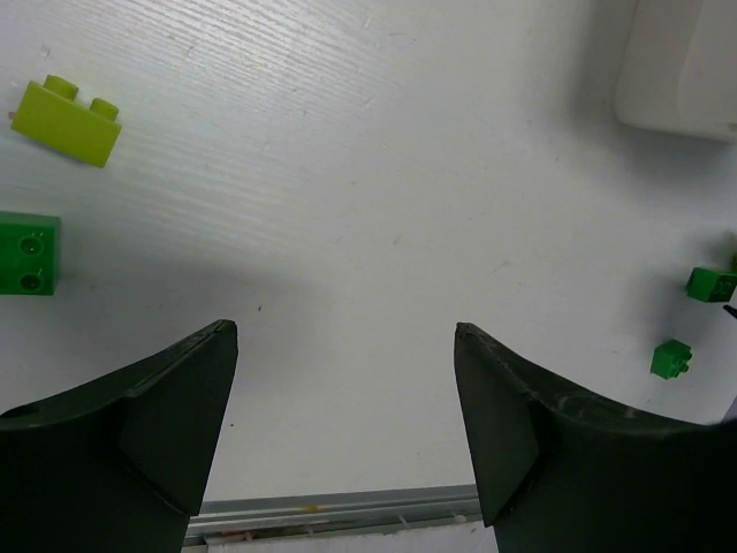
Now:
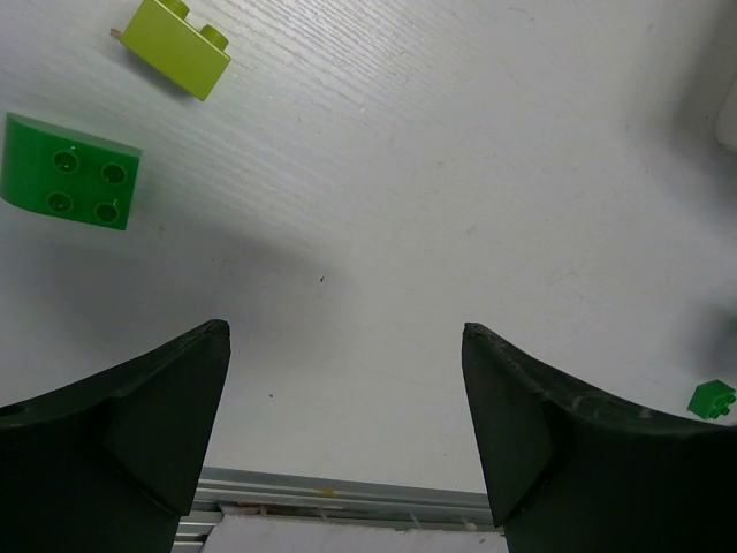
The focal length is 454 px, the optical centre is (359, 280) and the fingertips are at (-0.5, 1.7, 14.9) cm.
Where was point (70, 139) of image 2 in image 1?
out of view
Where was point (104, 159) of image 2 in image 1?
[18, 234]
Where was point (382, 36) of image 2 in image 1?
[272, 78]
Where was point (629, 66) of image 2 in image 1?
[517, 67]
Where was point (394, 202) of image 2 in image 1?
[316, 225]
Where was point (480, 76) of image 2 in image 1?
[375, 98]
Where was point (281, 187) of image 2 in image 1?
[203, 229]
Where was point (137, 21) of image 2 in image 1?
[24, 108]
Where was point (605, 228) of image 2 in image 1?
[529, 217]
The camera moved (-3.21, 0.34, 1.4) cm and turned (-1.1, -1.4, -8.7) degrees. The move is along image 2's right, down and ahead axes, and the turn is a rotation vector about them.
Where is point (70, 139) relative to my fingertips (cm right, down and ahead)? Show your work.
In image 1: out of view, so can't triangulate
Estimated depth ≈ 16.8 cm
Right of the camera ≈ -10.9 cm
Down from the camera ≈ -5.3 cm
From the fingertips = (right, down, depth) - fingertips = (-10.9, -5.3, 16.8) - (-0.5, 1.7, 14.9) = (-10.4, -7.0, 1.9) cm
Between the fingers? no
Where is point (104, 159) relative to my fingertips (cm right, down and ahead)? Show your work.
In image 1: (18, 234)
Lens distortion: small
Without the rotation = (18, 234) rotated by (1.1, 1.4, 8.7) degrees = (45, 177)
Parallax in x = 45 - 104 = -59 px
Pixels from centre = 45 - 359 = -314 px
Depth = (focal length * move right - pixels from centre * move ahead) / parallax = (454 * (-3.21) - (-314) * 1.4) / (-59) = (-1457.34 - (-439.6)) / (-59) = -1017.74 / (-59) = 17.2 cm
Right of the camera ≈ -9.8 cm
Down from the camera ≈ -4.7 cm
From the fingertips = (right, down, depth) - fingertips = (-9.8, -4.7, 17.2) - (-0.5, 1.7, 14.9) = (-9.3, -6.4, 2.3) cm
Between the fingers? no
